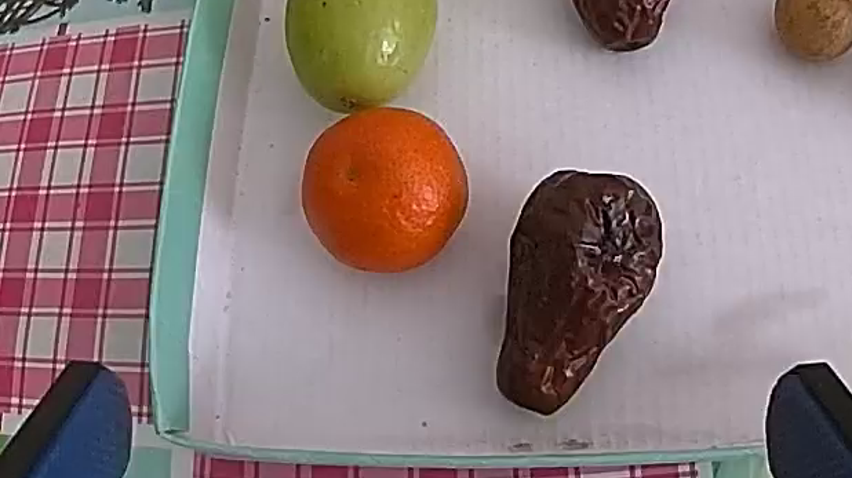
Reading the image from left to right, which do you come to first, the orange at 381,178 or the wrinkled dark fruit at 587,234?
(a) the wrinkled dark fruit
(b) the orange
(b)

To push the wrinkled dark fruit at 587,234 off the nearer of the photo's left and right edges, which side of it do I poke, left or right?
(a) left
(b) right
(a)

